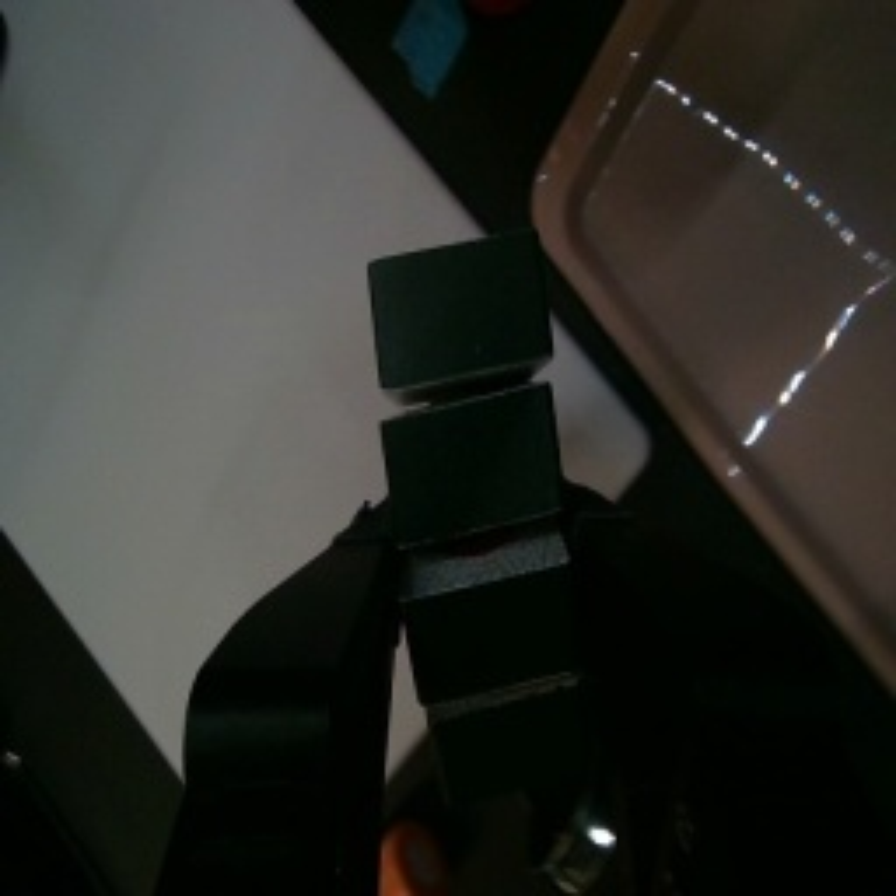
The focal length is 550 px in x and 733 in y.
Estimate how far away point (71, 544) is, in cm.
31.3
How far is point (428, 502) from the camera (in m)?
0.101
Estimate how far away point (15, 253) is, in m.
0.306
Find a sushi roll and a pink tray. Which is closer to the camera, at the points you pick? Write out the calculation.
Sushi roll: at (467, 418), depth ≈ 10.0 cm
Pink tray: at (750, 334), depth ≈ 20.4 cm
Compare the depths: 10.0 < 20.4
Closer: sushi roll
